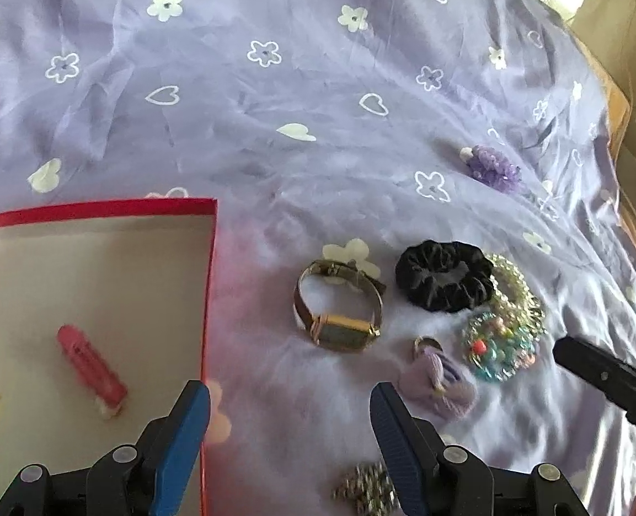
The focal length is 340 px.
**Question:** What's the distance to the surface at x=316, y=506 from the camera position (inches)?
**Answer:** ~5 inches

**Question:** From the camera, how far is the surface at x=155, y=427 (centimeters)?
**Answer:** ~8 centimeters

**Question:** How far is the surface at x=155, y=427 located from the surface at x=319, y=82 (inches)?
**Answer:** ~16 inches

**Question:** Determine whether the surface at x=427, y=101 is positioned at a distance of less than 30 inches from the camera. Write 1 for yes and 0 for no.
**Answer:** 1

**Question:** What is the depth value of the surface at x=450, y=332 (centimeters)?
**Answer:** ~22 centimeters

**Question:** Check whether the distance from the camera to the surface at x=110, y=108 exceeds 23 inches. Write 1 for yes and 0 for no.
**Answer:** 0

